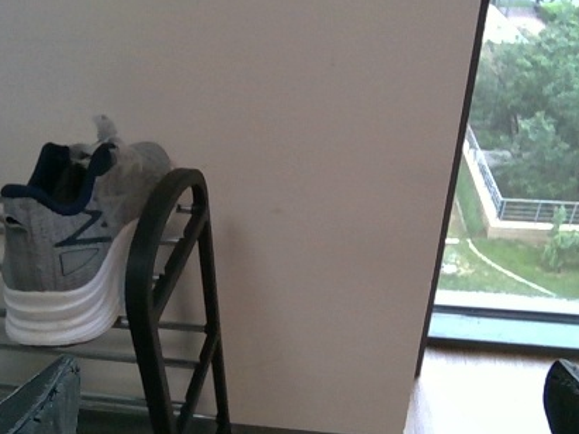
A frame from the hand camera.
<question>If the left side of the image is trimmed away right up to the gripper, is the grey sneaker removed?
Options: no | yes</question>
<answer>yes</answer>
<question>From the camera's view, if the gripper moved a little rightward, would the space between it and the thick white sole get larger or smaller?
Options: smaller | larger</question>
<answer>larger</answer>
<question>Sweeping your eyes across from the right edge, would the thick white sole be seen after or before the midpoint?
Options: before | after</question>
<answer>after</answer>
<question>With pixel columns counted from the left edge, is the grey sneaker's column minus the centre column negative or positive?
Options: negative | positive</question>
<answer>negative</answer>
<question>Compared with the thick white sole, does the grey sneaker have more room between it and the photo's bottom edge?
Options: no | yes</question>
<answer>yes</answer>
